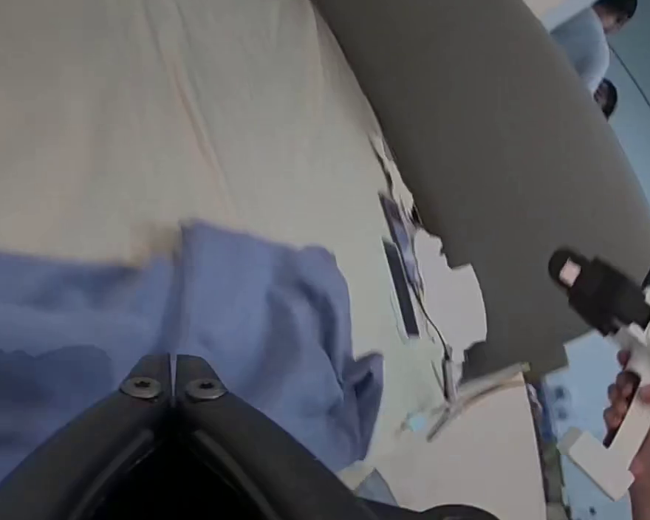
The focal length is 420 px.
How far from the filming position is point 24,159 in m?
0.149

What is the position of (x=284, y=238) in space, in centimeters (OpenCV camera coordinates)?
(-3.4, -1.8, 35.5)

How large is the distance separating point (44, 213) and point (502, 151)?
3.017 ft

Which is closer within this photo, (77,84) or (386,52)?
(77,84)

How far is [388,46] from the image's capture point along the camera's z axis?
3.333ft

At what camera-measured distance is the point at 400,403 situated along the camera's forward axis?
473mm

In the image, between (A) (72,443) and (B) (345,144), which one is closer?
(A) (72,443)

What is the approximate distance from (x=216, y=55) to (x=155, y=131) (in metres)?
0.173

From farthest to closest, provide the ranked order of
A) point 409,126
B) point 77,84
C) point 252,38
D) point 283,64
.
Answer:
point 409,126 > point 283,64 > point 252,38 > point 77,84

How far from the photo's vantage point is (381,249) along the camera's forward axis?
0.617 meters

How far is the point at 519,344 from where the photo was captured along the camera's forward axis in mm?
839

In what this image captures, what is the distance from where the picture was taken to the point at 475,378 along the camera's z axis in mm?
874

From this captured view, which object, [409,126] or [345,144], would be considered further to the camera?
[409,126]

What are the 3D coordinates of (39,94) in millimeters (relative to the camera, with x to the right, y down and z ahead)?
(-141, -82, 165)

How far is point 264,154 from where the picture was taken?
14.86 inches

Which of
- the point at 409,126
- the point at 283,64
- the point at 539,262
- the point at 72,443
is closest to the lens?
the point at 72,443

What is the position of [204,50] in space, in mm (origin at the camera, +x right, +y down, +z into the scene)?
(-106, -196, 348)

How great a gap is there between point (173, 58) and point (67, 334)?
24.8 centimetres

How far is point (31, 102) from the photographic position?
0.159 m

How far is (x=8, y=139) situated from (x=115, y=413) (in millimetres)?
145

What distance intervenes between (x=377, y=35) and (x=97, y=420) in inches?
45.74

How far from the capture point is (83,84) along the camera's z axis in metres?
0.195

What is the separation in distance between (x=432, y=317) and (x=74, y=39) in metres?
0.700
